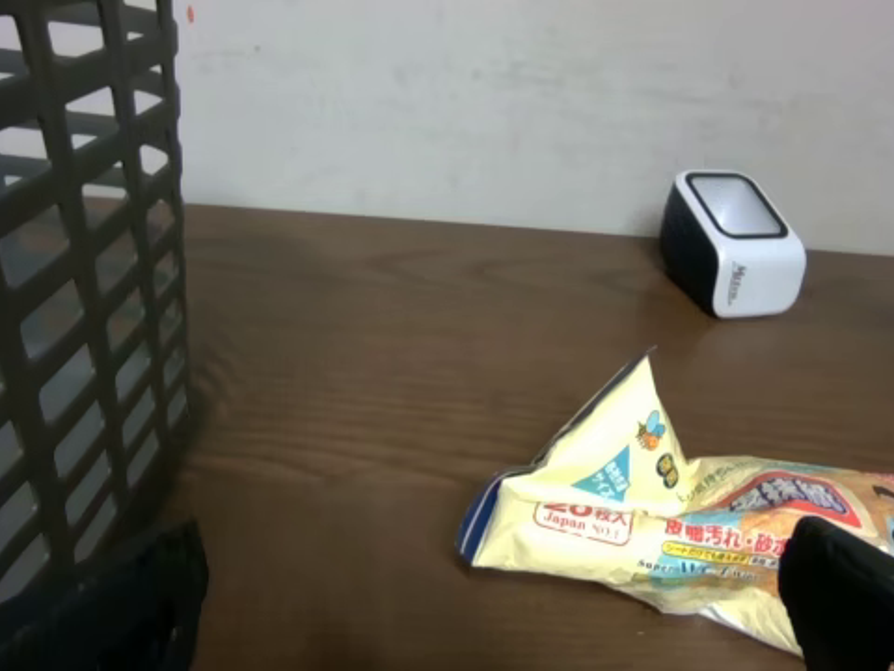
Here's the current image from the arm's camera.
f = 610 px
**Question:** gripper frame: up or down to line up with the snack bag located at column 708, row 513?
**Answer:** down

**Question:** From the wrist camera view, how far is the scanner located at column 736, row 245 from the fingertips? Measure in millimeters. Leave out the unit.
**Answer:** 440

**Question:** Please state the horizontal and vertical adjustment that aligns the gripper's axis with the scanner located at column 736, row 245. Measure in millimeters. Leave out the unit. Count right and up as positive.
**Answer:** 195, -72

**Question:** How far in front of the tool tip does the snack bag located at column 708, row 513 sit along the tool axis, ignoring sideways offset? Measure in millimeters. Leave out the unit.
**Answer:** 120

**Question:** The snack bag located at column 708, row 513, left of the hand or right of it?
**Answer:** right

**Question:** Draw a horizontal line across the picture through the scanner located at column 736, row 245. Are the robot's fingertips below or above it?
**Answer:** below

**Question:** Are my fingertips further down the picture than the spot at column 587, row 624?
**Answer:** no

